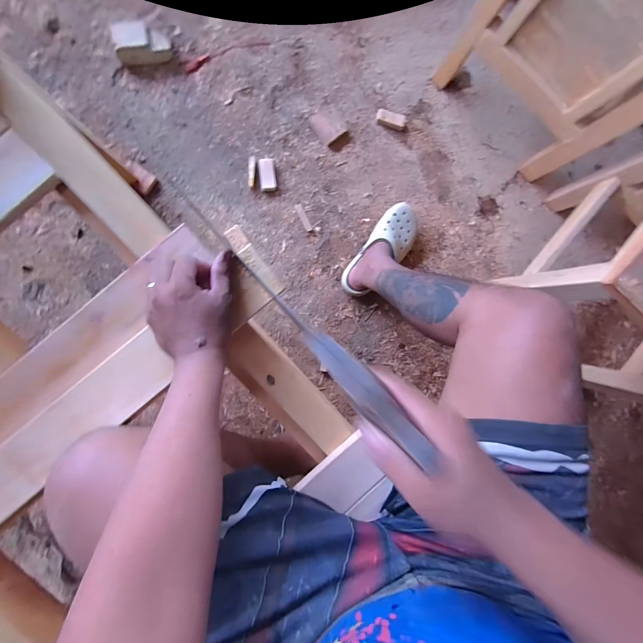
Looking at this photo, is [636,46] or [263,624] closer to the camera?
[263,624]

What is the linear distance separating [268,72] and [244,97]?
0.091 m

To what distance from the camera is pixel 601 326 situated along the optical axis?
3.183ft

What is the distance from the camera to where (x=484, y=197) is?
95.6cm

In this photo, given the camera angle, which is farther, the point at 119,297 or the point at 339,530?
the point at 119,297

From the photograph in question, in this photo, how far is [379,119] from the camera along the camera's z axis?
34.36 inches

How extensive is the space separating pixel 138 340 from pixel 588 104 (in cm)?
97.8

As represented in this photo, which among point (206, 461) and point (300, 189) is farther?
point (300, 189)

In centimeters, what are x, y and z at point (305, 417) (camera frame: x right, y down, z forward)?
(-2.4, 14.2, 46.9)

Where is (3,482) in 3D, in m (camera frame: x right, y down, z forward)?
(-0.408, 0.207, 0.408)

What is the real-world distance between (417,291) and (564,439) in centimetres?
30.2

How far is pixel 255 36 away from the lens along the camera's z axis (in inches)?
32.71

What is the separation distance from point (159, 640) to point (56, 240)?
896 mm

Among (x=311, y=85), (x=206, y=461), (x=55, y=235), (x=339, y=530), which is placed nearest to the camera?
(x=206, y=461)

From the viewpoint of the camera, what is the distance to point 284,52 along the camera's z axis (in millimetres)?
839

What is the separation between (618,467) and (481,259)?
0.825 meters

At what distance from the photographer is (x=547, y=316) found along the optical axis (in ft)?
1.306

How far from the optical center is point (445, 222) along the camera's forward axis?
905mm

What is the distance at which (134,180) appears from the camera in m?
0.795

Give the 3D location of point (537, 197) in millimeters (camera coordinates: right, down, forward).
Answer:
(642, -369, 943)

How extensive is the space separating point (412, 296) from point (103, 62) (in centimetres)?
94.8

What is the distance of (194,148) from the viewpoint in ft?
2.687

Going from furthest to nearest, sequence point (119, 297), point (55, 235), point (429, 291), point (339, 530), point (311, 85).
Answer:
point (311, 85)
point (55, 235)
point (429, 291)
point (119, 297)
point (339, 530)
